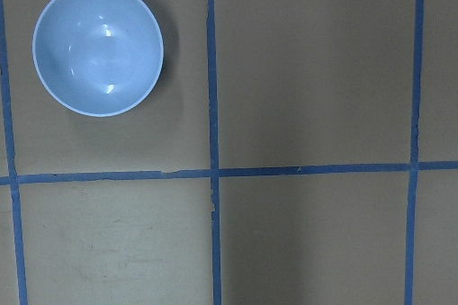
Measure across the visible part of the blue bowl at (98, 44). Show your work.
Physical span: about 13.4 cm
Opposite edges: (32, 49), (162, 49)
Span in pixels = 162 - 32 = 130 px
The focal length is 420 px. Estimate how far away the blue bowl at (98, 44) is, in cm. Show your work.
Depth = focal length * physical span / span in pixels = 420 * 13.4 / 130 = 43.3 cm
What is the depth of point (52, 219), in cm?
50.8
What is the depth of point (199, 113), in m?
0.49
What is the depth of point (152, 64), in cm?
45.1
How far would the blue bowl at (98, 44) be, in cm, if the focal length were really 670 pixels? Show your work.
Depth = focal length * physical span / span in pixels = 670 * 13.4 / 130 = 69.1 cm
